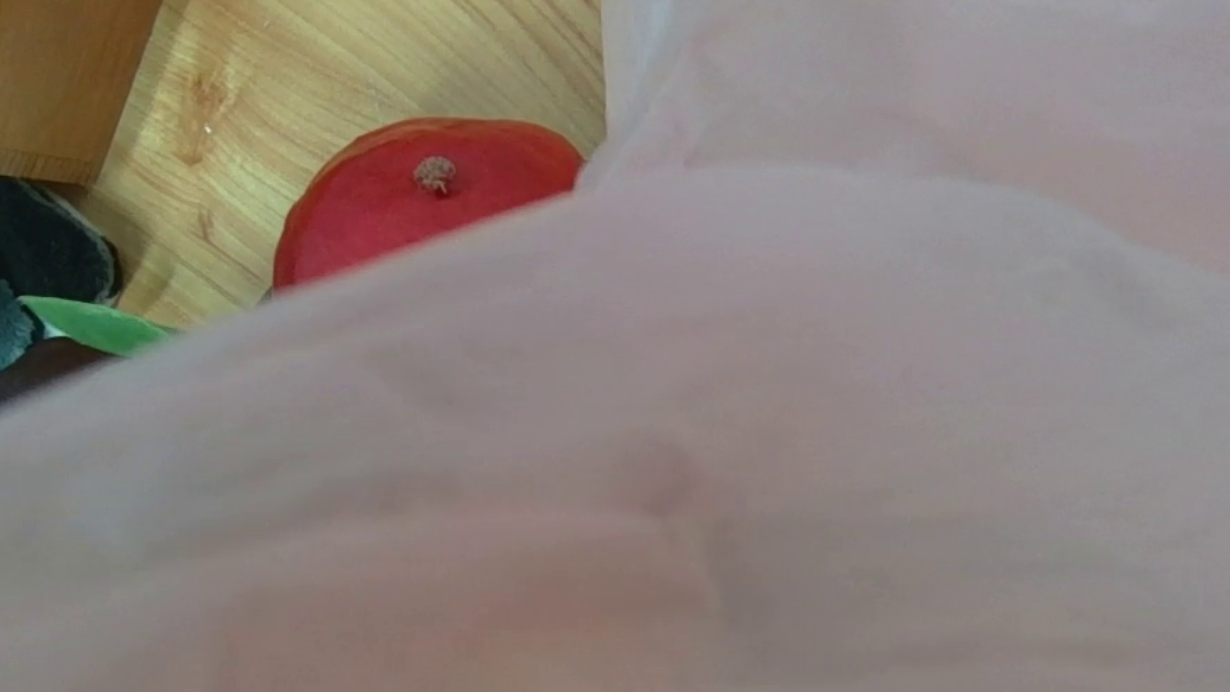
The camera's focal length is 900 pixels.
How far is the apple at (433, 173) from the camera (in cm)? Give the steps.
Real size ≈ 5.2 cm
Opposite edges: (282, 230), (550, 131)
Size in the image = √((550 - 282)² + (230 - 131)²) = 286 px
Distance from the camera = focal length × real size / size in the image = 900 × 5.2 / 286 = 16.4 cm
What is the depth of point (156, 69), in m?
0.25
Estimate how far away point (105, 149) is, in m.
0.26
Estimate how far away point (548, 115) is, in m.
0.23
